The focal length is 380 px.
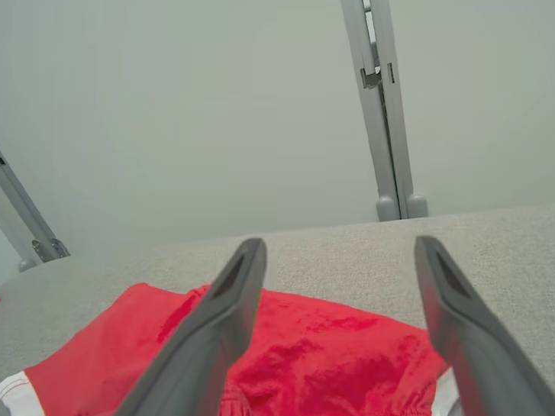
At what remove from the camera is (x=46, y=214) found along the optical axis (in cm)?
113.2

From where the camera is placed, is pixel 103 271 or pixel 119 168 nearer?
pixel 103 271

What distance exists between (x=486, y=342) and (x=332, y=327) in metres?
0.203

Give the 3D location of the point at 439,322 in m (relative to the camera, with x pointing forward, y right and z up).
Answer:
(0.082, 0.037, -0.026)

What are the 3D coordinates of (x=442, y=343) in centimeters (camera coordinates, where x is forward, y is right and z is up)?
(8.1, 3.8, -3.1)

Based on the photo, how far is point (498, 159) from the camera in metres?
0.649

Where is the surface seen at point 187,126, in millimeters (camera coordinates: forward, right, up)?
(847, -189, 174)

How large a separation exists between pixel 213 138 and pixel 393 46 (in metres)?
0.413

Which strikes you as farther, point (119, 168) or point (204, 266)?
point (119, 168)

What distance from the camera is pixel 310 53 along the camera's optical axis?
691 millimetres

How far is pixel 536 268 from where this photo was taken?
0.288 meters

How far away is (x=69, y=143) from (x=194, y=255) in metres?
0.655

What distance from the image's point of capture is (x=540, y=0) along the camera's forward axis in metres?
0.523

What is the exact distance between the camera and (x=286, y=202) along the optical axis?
85.6 cm

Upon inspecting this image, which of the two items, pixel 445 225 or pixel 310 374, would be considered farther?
pixel 445 225

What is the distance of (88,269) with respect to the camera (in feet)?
1.846

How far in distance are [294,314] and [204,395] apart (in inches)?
8.90

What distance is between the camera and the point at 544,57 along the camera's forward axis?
553 millimetres

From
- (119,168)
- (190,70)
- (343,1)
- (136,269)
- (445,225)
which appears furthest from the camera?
(119,168)

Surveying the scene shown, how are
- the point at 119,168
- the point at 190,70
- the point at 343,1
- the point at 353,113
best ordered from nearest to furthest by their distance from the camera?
the point at 343,1, the point at 353,113, the point at 190,70, the point at 119,168

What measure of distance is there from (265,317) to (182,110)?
25.06 inches

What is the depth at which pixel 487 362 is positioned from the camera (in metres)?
0.065

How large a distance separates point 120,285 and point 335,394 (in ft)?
1.128
